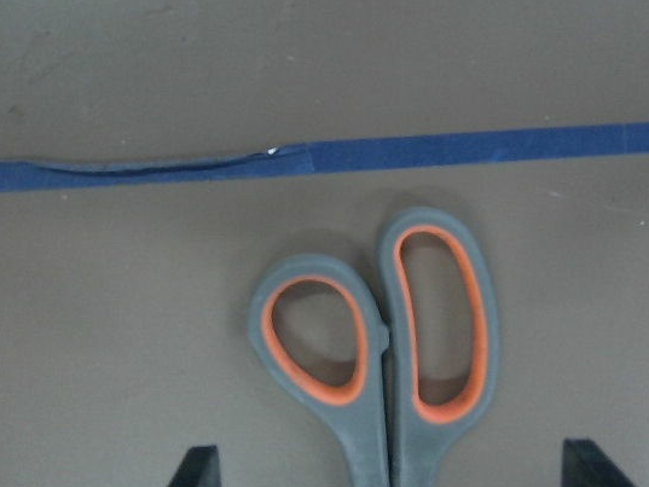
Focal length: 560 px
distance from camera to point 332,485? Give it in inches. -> 7.5 inches
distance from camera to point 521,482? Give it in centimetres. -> 19.3 centimetres
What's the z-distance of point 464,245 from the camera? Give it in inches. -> 7.0 inches
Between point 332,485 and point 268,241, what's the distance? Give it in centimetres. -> 8.6 centimetres
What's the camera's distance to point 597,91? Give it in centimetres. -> 17.9 centimetres
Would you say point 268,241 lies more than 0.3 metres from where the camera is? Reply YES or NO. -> NO
